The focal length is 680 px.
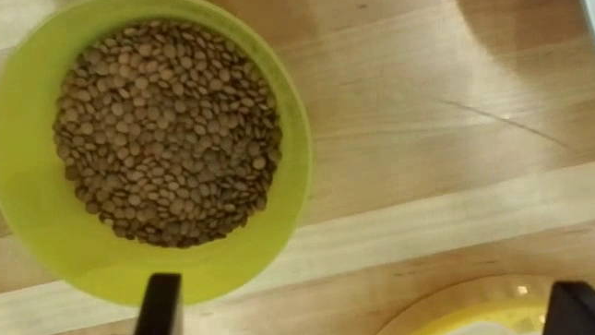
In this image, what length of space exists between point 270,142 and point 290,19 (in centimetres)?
4.9

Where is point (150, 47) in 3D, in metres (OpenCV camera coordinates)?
(-0.058, -0.047, 0.269)

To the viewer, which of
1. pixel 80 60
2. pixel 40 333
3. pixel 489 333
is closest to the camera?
pixel 489 333

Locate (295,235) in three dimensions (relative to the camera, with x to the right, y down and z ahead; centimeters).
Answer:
(-0.1, 3.1, 30.3)

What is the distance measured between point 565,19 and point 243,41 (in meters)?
0.126

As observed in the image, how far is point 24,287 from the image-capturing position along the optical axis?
1.009ft

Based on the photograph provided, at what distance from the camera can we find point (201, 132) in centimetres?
27.5

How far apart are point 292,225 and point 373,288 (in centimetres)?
7.5

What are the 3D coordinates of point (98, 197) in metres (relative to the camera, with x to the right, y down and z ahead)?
(-0.086, 0.013, 0.285)

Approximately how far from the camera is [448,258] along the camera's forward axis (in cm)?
30.7

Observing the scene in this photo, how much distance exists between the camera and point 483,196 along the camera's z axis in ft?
0.982

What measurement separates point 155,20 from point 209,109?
4.0 cm

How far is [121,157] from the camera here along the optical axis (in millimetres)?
279

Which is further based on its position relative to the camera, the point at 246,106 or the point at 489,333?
the point at 246,106

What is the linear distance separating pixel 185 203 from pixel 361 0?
10.8cm

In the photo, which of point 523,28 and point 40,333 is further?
point 40,333

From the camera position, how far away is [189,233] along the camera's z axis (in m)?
0.287

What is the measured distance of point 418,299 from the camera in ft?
1.027

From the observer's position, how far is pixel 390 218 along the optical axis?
0.302 m

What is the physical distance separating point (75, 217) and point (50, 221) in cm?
1.3

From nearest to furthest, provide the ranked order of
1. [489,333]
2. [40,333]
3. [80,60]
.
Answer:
[489,333] < [80,60] < [40,333]

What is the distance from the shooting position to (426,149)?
0.962 feet

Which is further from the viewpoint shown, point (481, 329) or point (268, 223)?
point (268, 223)
